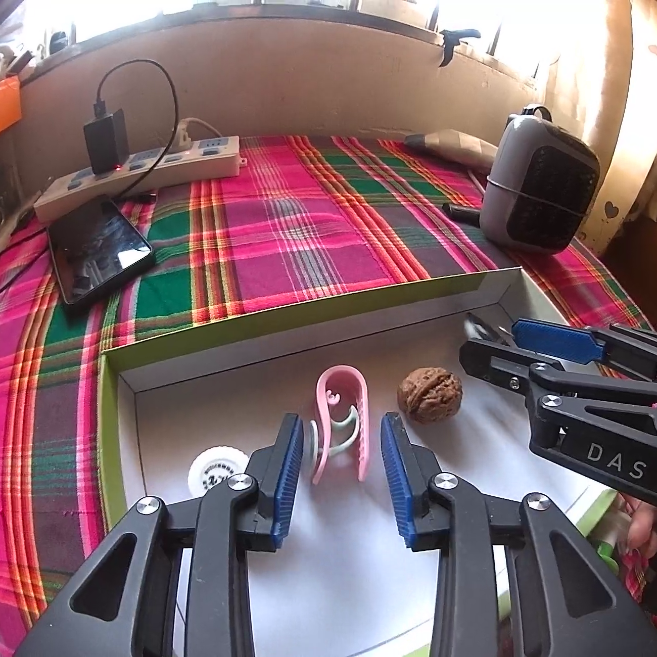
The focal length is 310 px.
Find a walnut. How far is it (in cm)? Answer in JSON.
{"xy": [429, 395], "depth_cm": 12.7}
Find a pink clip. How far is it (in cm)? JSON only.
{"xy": [342, 382], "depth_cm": 13.3}
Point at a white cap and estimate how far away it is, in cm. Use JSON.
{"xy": [213, 466], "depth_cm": 9.9}
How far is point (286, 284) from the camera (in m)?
0.186
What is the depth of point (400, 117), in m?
0.415
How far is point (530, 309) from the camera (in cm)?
17.9
